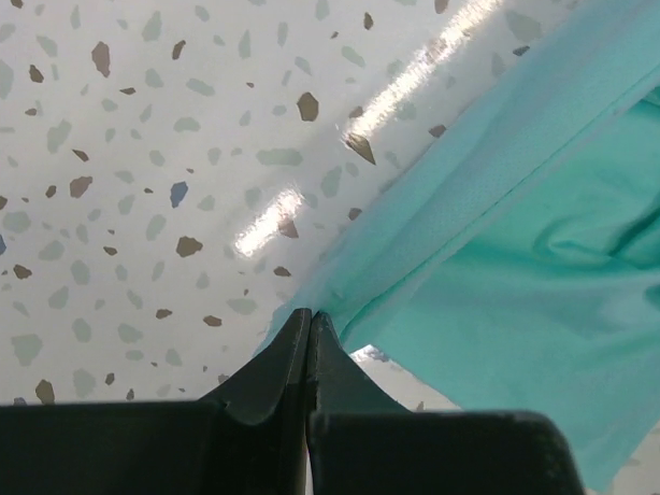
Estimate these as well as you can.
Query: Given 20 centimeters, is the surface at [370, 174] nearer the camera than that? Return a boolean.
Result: false
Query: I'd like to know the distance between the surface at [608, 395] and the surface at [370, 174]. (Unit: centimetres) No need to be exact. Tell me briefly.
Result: Just about 24 centimeters.
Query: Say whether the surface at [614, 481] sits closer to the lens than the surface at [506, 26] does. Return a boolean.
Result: false
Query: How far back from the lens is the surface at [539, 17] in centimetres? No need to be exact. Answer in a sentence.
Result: The surface at [539, 17] sits about 27 centimeters away.
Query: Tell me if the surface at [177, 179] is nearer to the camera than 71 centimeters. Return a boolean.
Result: true
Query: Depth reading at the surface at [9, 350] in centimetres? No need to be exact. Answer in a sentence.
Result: The depth is 33 centimeters.
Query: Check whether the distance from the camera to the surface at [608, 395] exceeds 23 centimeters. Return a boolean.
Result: true
